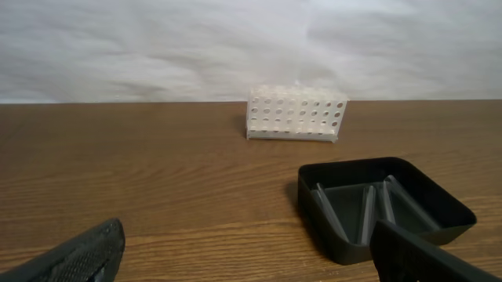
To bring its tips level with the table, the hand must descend 17.2 centimeters.
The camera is 25.3 centimeters above the table.
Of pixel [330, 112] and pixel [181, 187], pixel [330, 112] is higher.
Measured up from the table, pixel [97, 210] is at 0.0 centimeters.
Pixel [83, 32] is 15.3 centimeters above the table.
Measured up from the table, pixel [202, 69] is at 8.0 centimeters.
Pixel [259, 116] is 4.6 centimeters above the table.
